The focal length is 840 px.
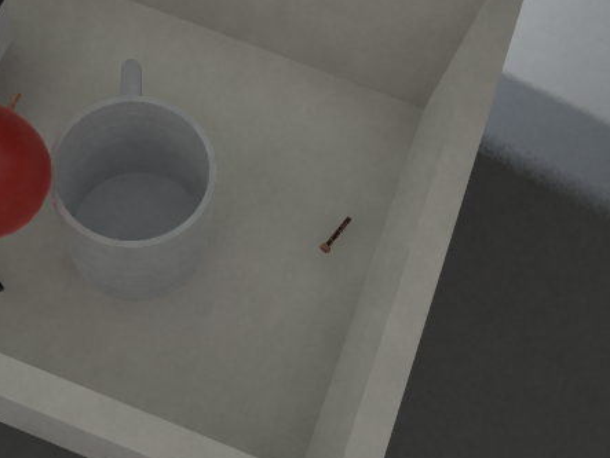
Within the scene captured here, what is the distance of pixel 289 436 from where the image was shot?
0.407 m

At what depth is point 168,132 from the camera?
394 millimetres

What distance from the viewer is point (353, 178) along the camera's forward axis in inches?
18.26

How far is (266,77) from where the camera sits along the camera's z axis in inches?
18.86

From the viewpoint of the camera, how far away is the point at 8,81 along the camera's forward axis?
45.4cm

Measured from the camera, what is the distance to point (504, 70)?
20.02 inches

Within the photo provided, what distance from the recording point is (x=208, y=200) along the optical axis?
1.182 feet

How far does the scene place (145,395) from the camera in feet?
1.323

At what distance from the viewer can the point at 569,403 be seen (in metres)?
0.438
